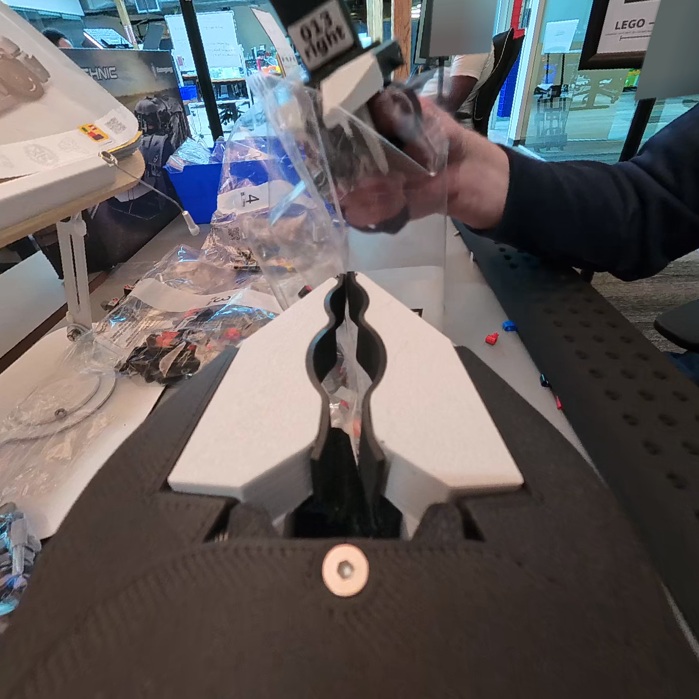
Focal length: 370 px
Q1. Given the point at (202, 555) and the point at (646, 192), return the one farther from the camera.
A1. The point at (646, 192).

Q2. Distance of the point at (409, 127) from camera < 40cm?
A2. Yes.

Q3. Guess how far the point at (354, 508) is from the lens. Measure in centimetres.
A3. 22.0cm.

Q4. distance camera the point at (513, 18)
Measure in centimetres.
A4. 390.7cm.

